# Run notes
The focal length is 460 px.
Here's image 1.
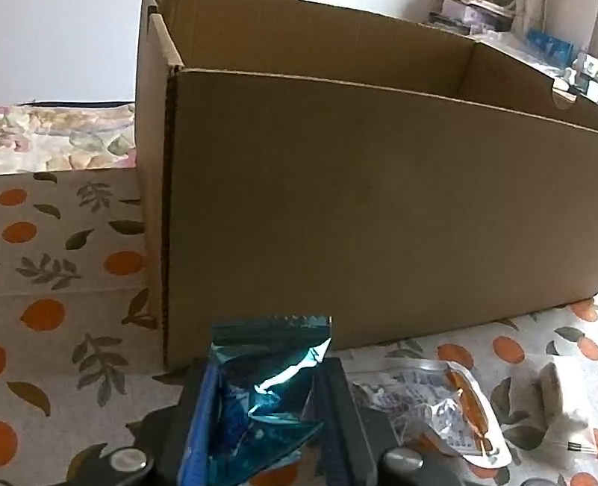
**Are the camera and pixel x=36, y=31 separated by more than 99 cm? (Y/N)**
Y

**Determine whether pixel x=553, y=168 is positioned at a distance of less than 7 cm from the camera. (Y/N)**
N

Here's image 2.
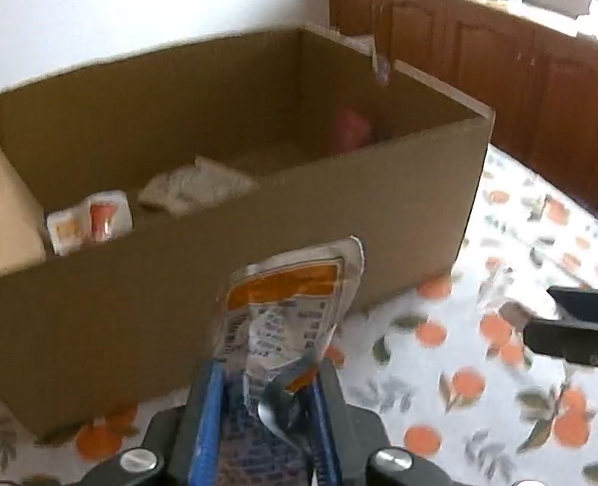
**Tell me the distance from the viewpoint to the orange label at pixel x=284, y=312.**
12.5 cm

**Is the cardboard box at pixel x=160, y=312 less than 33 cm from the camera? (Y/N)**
Y

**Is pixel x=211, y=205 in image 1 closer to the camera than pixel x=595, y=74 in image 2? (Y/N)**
Y

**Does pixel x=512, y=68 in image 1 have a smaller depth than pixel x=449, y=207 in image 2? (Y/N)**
N

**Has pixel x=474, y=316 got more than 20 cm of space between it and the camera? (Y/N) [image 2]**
Y

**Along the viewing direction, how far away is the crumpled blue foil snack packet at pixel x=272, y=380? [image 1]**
11.3 cm

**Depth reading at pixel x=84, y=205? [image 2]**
33.9 cm

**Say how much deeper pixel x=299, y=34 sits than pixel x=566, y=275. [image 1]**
8.8 cm

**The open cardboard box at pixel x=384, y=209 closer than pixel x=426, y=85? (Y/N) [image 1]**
Y

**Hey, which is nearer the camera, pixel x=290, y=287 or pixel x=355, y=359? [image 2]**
pixel x=290, y=287

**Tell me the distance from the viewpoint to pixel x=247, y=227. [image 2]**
19.4 cm

